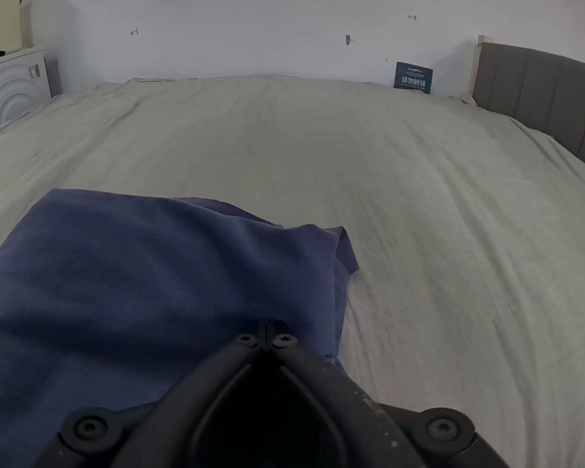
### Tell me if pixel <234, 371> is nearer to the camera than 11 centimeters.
yes

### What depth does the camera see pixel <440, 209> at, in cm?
21

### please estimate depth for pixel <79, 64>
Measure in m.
0.84

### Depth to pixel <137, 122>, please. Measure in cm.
34

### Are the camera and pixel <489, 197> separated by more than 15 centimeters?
yes

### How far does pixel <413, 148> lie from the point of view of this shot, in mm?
313

